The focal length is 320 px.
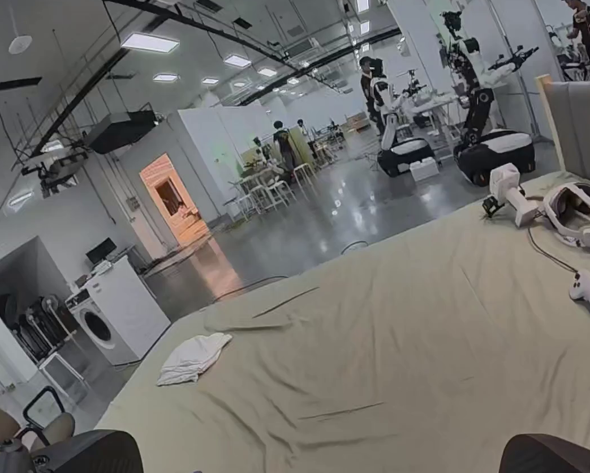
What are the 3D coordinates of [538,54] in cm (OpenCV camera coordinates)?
(203.5, -168.8, 197.9)

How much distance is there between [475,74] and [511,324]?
244.1 centimetres

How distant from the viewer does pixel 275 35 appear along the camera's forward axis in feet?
23.454

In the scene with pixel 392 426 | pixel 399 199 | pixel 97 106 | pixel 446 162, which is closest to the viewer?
pixel 392 426

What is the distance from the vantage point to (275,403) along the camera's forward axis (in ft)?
2.200

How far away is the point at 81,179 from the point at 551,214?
9.202 m

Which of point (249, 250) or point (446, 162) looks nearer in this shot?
point (446, 162)

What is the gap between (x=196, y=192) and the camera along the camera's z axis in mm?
7522

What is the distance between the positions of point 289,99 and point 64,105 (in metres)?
5.421

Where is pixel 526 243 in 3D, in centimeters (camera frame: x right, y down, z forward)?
(63.3, 0.2, 73.1)

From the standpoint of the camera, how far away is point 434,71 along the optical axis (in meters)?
4.936

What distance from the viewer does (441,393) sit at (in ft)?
1.576

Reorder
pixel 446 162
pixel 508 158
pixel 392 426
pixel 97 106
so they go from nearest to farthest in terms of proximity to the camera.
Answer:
pixel 392 426
pixel 508 158
pixel 446 162
pixel 97 106

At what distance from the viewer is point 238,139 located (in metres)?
7.565

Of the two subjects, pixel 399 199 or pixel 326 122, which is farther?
pixel 326 122

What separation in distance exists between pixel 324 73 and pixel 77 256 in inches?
279.03

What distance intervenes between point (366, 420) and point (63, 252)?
7.863 metres

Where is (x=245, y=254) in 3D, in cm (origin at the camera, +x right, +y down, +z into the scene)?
(-65.6, 23.0, 419.5)

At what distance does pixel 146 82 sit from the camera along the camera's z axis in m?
6.838

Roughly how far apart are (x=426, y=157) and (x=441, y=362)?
12.045 feet

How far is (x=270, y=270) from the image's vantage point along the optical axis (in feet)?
10.354

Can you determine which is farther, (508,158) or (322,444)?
(508,158)

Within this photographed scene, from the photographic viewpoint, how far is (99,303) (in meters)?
2.436
